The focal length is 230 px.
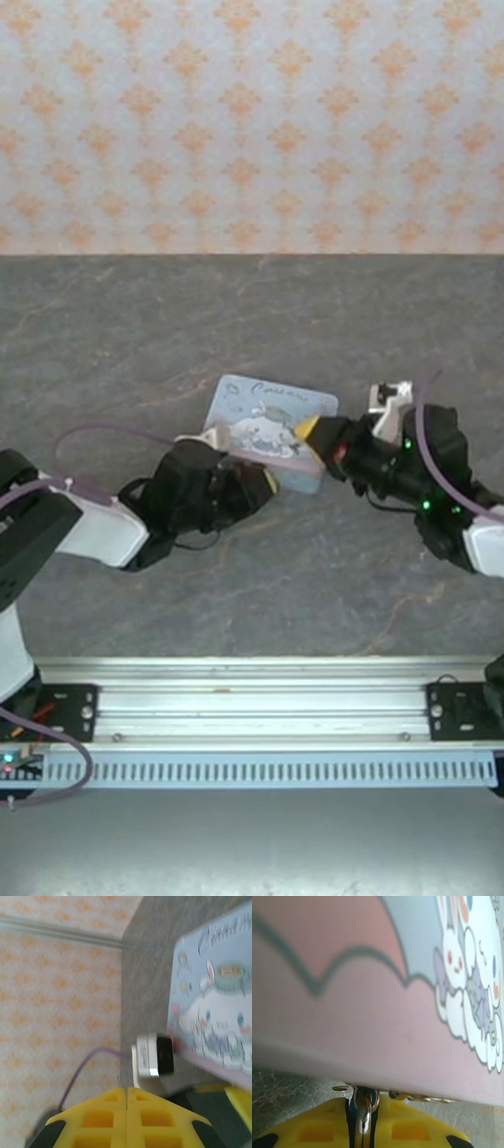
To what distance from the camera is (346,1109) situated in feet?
0.261

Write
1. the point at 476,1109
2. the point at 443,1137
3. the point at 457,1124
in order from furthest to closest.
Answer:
1. the point at 476,1109
2. the point at 457,1124
3. the point at 443,1137

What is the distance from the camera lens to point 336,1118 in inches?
2.83

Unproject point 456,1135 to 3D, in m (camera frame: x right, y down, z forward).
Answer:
(0.022, 0.032, 0.065)

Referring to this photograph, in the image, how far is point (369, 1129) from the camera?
72mm

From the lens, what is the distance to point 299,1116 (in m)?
0.072

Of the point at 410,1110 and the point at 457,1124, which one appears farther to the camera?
the point at 457,1124

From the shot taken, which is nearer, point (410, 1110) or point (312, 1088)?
point (410, 1110)

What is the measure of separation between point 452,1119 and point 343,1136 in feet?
0.845

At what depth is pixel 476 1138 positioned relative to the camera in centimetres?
38.7

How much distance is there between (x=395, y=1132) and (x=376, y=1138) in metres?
0.011

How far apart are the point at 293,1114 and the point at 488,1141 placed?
0.504 meters

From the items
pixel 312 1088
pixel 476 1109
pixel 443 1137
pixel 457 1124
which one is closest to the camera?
pixel 443 1137

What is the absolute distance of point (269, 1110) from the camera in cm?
8.6

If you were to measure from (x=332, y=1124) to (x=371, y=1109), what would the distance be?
0.044ft

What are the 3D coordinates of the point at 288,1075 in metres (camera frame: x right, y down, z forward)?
(-0.039, 0.023, 0.095)

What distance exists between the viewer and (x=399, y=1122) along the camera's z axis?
71 millimetres

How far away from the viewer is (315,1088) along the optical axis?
4.21 inches

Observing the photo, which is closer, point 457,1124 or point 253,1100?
point 253,1100

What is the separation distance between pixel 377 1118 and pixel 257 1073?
0.049m

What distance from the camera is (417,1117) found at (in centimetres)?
7.4

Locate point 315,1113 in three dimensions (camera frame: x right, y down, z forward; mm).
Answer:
(-21, 31, 74)

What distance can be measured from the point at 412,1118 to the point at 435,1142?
0.013 metres
